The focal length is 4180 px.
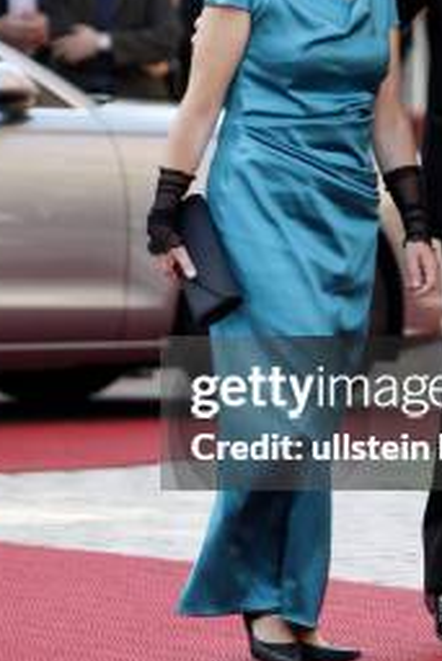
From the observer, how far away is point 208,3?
29.8ft

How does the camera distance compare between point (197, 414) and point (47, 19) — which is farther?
point (47, 19)

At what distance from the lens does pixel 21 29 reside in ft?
57.7

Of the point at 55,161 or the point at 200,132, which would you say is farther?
the point at 55,161

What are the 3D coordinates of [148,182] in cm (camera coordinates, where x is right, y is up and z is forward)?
(-26, 53, 1487)

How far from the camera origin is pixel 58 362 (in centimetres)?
1487

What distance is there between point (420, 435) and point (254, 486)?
5220mm

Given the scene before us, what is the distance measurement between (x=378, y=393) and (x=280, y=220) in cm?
205

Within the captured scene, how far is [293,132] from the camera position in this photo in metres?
9.04

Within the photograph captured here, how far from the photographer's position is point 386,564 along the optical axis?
10812 millimetres

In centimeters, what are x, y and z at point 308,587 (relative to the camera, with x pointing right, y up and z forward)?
(19, -55, 894)

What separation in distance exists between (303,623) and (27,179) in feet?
19.5

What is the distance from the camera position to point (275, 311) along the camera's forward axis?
9.00m

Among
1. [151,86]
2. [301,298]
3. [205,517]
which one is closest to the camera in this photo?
[301,298]

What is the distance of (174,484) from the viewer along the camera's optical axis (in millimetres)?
12645

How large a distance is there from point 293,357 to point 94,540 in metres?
2.45

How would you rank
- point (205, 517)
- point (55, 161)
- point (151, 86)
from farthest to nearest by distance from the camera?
1. point (151, 86)
2. point (55, 161)
3. point (205, 517)

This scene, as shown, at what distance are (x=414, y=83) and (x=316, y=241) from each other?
1547cm

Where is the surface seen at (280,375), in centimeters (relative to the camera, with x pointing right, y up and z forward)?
(13, -10, 900)

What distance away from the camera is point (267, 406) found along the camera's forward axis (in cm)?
897

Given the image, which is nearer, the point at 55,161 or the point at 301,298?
the point at 301,298

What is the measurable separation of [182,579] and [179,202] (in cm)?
166

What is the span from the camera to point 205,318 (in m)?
8.99
